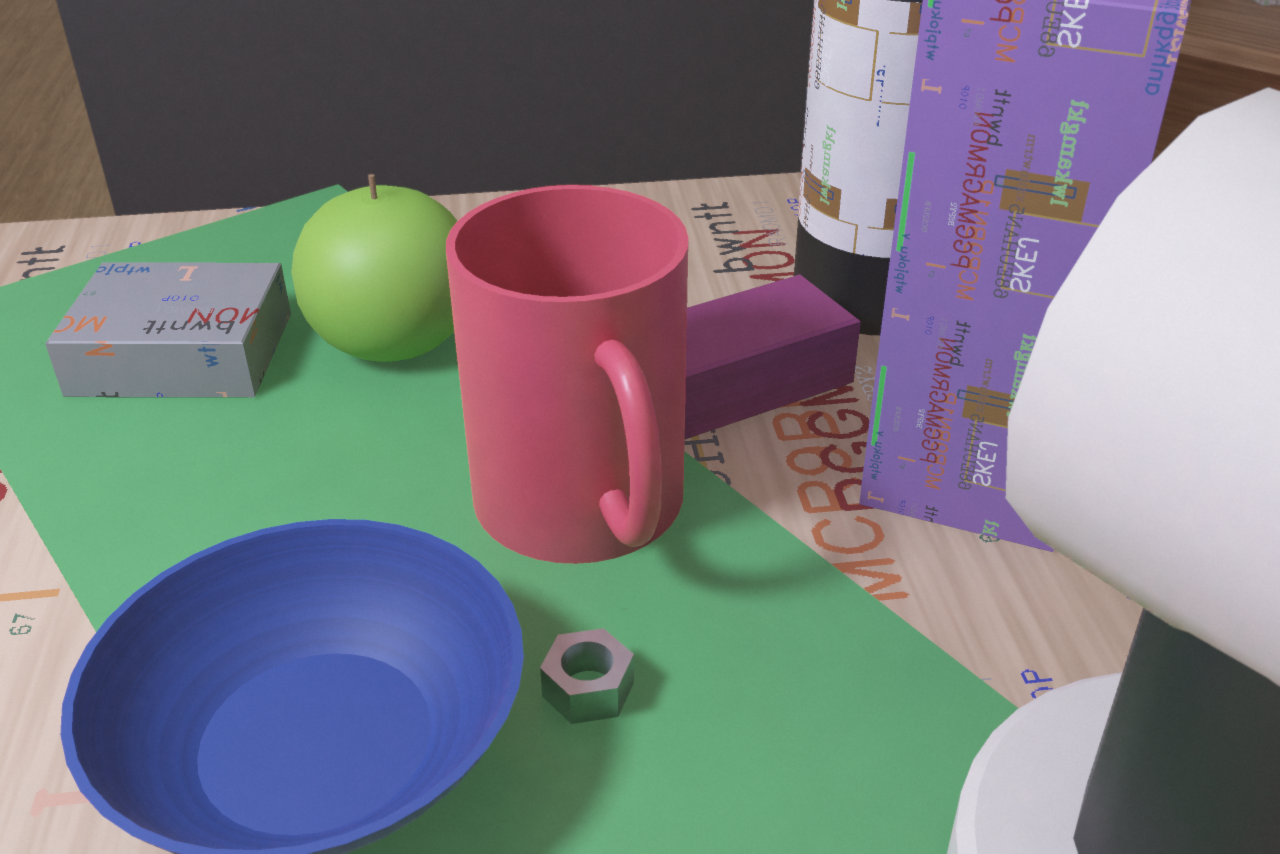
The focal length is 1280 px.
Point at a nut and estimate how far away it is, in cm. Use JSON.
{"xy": [590, 693], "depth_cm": 39.2}
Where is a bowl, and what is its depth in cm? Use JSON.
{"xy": [293, 690], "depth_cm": 40.5}
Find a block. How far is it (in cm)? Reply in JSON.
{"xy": [764, 352], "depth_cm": 50.9}
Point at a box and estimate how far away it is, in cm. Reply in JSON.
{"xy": [171, 330], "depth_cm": 53.0}
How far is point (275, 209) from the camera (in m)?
0.68
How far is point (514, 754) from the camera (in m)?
0.39
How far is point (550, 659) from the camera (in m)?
0.40
